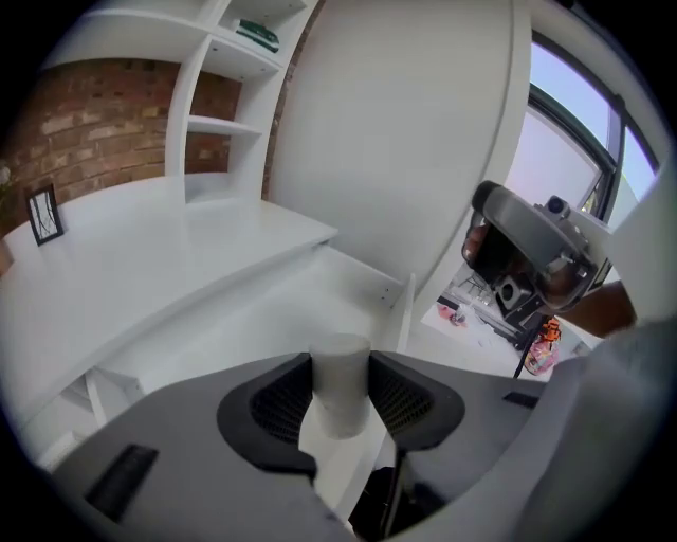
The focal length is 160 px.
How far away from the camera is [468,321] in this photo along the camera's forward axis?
71.8 cm

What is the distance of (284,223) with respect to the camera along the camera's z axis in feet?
1.299

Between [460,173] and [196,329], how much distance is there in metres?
0.922

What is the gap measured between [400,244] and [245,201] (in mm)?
660

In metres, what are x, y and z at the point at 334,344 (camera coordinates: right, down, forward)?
(-0.004, 0.052, 0.105)

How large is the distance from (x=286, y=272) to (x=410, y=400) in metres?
0.370

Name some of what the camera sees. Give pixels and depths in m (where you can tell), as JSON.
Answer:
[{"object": "open white desk drawer", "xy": [255, 319], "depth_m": 0.274}, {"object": "window", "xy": [592, 139]}, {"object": "small white cylinder", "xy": [341, 395], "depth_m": 0.097}]

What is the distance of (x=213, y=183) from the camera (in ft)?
1.811

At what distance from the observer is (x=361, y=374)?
10.0cm

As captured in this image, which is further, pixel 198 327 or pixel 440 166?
pixel 440 166

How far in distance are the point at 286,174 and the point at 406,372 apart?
3.504 feet

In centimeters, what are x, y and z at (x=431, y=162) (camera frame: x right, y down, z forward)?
(37.6, -44.8, 53.4)

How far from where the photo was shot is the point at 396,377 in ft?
0.252

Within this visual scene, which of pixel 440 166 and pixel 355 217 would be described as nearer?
pixel 440 166

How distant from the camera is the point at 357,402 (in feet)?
0.325

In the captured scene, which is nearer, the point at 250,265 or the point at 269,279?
the point at 250,265

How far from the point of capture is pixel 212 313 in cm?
22.0

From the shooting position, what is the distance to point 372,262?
0.800 m
